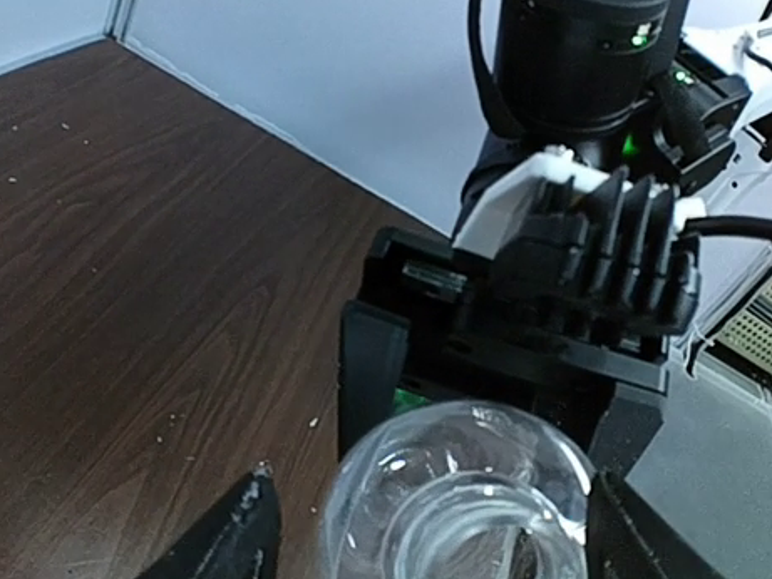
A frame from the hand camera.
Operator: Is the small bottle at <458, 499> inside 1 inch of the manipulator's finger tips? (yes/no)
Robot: Yes.
